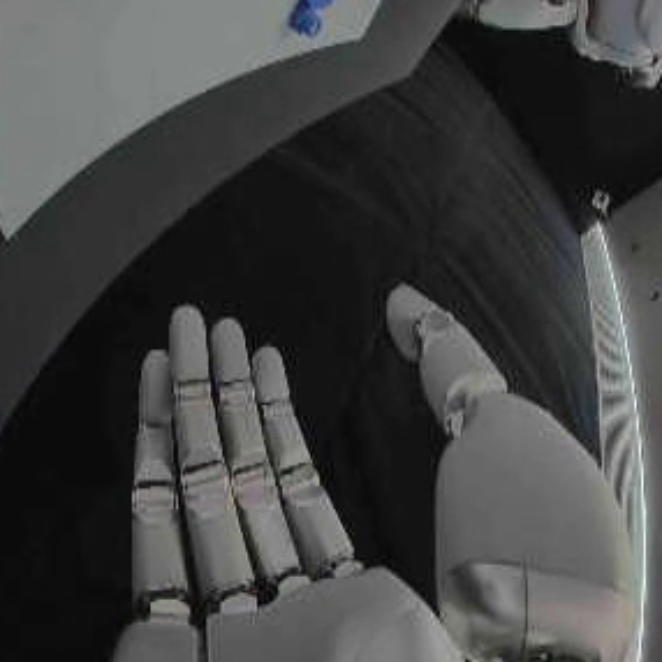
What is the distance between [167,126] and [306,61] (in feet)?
0.56

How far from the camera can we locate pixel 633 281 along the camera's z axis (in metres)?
1.51

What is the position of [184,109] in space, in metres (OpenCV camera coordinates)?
(-0.104, -0.125, 0.190)

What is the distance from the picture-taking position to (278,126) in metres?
0.35

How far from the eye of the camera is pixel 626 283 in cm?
157.3

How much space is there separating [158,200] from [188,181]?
0.117 ft

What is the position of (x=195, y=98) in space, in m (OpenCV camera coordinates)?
(-0.097, -0.133, 0.192)

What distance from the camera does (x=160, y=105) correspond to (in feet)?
0.55

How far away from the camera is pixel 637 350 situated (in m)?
1.28

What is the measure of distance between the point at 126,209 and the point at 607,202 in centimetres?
313.4

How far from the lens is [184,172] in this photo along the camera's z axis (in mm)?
244

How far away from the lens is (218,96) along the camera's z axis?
214 millimetres

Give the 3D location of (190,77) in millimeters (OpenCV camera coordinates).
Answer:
(-92, -133, 172)

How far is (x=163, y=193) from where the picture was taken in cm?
23.7

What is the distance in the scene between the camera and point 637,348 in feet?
4.23
